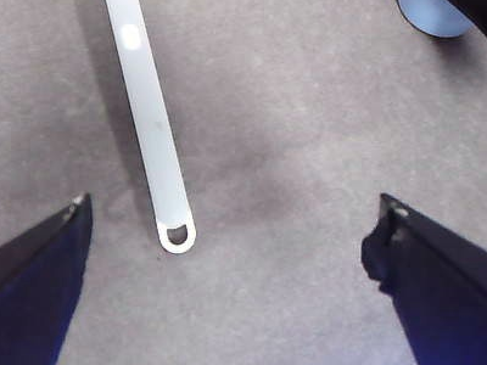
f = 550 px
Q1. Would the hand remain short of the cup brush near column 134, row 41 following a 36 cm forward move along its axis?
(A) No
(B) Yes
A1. A

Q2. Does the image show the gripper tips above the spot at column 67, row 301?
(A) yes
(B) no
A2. A

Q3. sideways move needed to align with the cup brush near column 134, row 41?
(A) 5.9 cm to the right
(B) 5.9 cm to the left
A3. B

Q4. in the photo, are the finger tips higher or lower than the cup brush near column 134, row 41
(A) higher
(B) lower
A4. B

